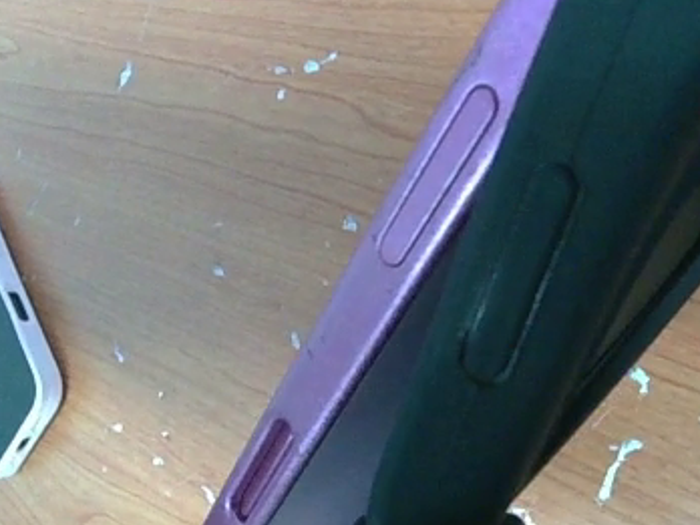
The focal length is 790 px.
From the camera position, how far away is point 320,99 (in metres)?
0.276

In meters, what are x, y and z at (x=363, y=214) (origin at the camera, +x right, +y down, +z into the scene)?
(0.005, -0.016, 0.260)

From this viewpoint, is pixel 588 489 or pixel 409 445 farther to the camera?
pixel 588 489

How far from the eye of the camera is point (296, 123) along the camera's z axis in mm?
283

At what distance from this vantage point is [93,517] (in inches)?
13.92

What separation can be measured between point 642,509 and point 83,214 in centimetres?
27.7

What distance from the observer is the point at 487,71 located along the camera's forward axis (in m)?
0.065

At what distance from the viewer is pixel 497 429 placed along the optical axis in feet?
0.198

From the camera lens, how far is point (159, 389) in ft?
1.074

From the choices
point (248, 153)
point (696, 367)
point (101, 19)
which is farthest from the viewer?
point (101, 19)

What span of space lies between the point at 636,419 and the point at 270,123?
0.549 ft

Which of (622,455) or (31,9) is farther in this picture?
(31,9)

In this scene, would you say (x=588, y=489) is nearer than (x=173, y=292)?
Yes

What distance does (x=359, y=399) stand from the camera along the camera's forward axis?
0.076 m

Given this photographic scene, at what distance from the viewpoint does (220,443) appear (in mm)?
301

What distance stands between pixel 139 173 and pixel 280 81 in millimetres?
88

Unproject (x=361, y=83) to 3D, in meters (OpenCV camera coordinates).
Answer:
(0.004, -0.059, 0.264)

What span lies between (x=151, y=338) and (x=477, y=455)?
0.936ft

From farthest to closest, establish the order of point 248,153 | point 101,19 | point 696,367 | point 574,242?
point 101,19
point 248,153
point 696,367
point 574,242

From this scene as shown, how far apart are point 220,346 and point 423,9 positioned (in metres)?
0.144

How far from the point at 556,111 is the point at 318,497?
5.6cm

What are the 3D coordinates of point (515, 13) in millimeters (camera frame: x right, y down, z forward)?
(14, -20, 64)

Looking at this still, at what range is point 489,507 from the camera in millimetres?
64
